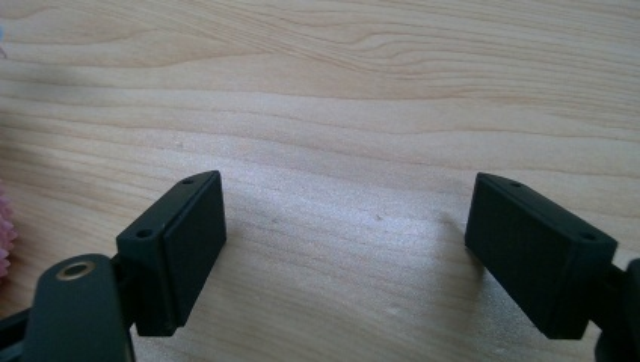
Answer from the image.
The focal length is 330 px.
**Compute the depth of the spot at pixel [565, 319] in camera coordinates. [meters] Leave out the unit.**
0.062

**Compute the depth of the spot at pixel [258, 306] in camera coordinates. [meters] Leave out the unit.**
0.092

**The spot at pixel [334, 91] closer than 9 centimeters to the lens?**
no

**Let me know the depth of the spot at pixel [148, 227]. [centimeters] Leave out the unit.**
6.2

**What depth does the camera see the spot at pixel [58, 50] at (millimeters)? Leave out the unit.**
140

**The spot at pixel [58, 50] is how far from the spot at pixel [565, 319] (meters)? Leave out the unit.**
0.195

